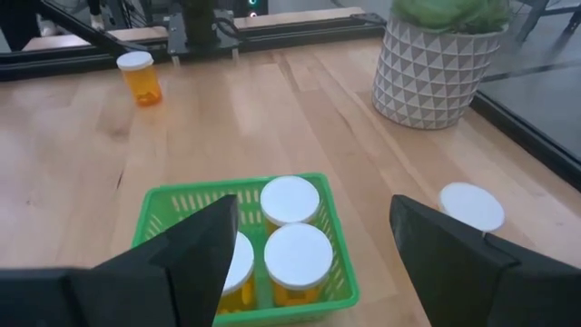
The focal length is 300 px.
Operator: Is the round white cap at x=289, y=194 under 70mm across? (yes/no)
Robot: yes
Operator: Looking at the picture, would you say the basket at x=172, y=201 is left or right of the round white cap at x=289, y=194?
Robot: left
